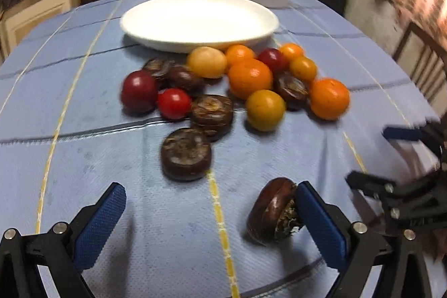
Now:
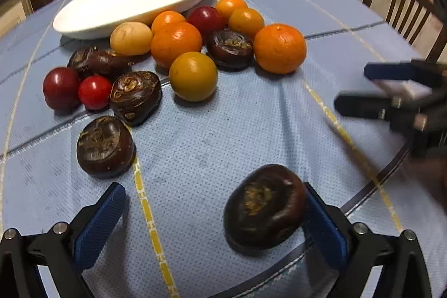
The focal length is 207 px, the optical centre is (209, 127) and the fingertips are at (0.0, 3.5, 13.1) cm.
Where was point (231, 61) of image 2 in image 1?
[290, 102]
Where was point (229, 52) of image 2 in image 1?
[291, 95]
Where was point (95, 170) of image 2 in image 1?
[174, 172]
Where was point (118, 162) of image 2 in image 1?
[201, 170]
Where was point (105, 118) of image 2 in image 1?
[193, 130]
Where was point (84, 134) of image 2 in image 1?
[170, 140]
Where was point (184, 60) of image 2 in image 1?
[263, 97]
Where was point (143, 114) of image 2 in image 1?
[219, 133]
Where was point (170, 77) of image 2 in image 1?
[249, 107]
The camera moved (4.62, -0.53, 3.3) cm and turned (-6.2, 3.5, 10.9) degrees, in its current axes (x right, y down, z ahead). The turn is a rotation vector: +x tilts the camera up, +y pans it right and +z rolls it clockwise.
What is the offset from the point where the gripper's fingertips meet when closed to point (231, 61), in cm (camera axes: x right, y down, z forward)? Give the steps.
Match in image 1: (290, 102)
Lens distortion: too large to triangulate
Depth by eye: about 16.7 cm
Right of the camera: about 1.8 cm
Down from the camera: about -5.5 cm
From the fingertips = (right, down, depth) - fingertips = (1.8, -5.5, 16.7) - (0.0, 3.5, 13.1) = (1.8, -9.0, 3.6) cm
If I closed now, would that point be between the fingertips? no
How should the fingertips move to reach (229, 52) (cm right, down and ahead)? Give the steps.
Match in image 1: (291, 95)
Lens distortion: too large to triangulate
Depth by eye: about 16.5 cm
Right of the camera: about 1.7 cm
Down from the camera: about -6.3 cm
From the fingertips = (right, down, depth) - fingertips = (1.7, -6.3, 16.5) - (0.0, 3.5, 13.1) = (1.7, -9.8, 3.4) cm
If I closed now, would that point be between the fingertips? no
